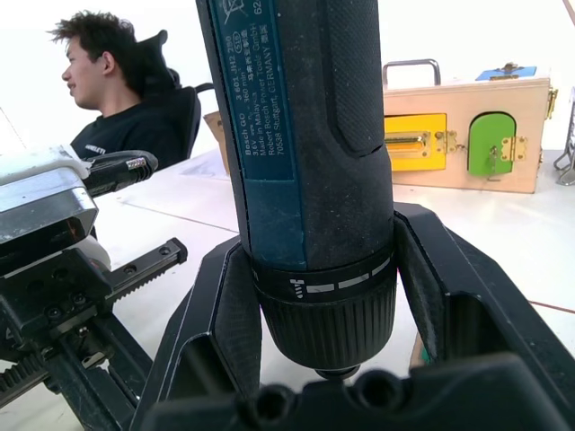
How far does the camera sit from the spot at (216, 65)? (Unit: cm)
6.9 cm
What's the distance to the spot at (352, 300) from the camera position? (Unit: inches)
3.1 in
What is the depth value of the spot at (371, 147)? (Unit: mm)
72 mm
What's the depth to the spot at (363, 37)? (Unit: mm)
64 mm
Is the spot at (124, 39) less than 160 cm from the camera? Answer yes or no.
yes
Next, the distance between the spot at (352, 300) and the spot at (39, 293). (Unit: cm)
11.7 cm
